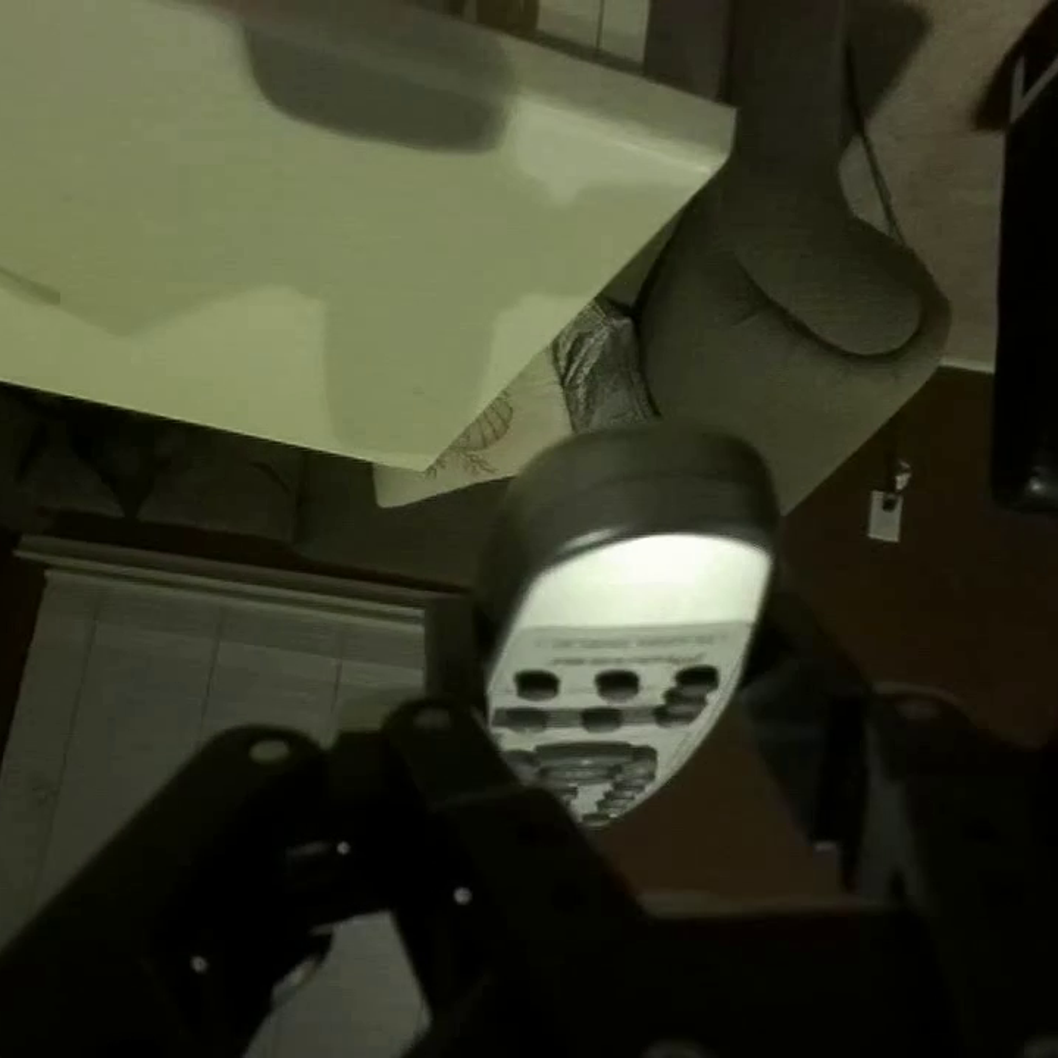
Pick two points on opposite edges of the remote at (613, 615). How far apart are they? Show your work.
Physical span ≈ 3.9 cm
Opposite edges: (481, 571), (747, 660)
Span in the image = √((747 - 481)² + (660 - 571)²) = 280 px
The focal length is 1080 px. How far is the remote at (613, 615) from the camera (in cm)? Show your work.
Distance from the camera = focal length × physical span / span in the image = 1080 × 3.9 / 280 = 15.0 cm
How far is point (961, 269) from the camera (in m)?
2.275
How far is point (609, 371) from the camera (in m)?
1.681
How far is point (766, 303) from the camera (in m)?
1.491
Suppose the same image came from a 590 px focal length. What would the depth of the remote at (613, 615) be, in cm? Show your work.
Distance from the camera = focal length × physical span / span in the image = 590 × 3.9 / 280 = 8.2 cm
